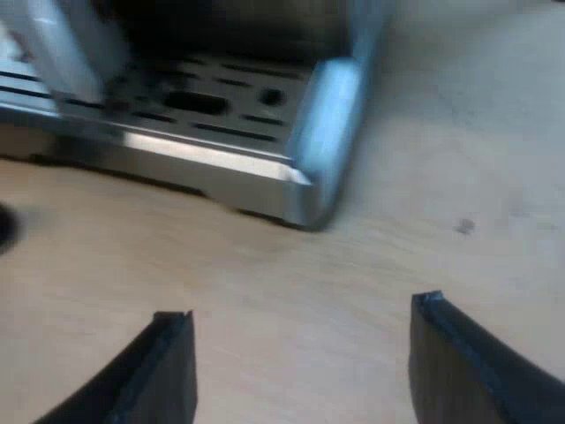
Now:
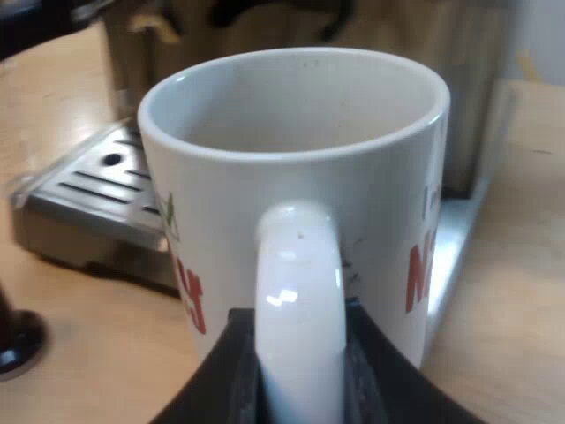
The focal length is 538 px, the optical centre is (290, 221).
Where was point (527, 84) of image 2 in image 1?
out of view
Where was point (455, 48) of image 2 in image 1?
out of view
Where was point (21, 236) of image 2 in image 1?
out of view
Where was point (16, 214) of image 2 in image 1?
out of view
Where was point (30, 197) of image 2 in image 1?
out of view
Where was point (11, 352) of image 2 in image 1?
out of view
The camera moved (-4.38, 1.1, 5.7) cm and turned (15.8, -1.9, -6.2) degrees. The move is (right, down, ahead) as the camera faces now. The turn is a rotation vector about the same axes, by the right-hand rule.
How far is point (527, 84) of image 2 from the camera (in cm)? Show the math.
In image 1: out of view, so can't triangulate
Depth by eye ≈ 61.9 cm
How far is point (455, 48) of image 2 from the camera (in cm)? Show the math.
In image 1: out of view, so can't triangulate
Depth by eye ≈ 32.0 cm
